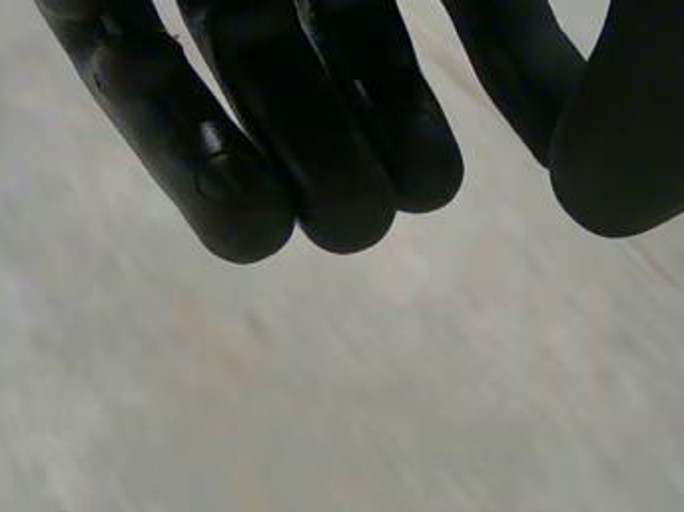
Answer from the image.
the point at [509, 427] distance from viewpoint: 21.1 inches
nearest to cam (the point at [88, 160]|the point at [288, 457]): the point at [288, 457]
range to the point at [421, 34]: 27.7 inches
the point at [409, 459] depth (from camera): 21.5 inches
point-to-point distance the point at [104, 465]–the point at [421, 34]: 17.6 inches
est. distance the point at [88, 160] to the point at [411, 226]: 12.3 inches
